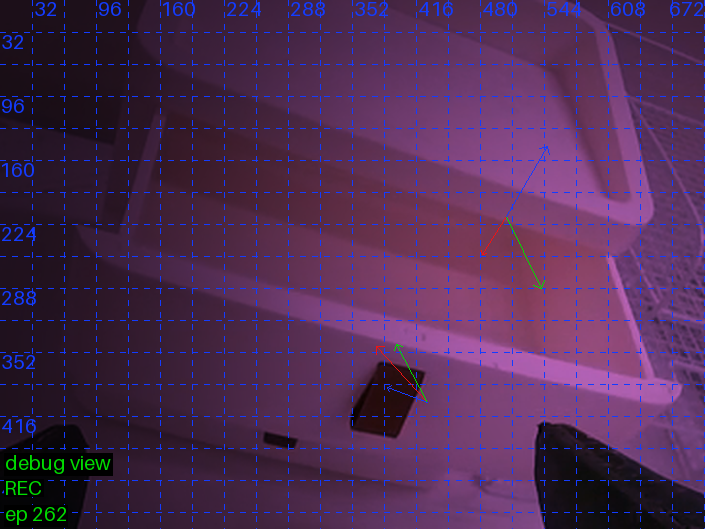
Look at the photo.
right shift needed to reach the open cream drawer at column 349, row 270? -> Yes.
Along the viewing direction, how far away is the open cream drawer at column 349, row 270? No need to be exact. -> 16 inches.
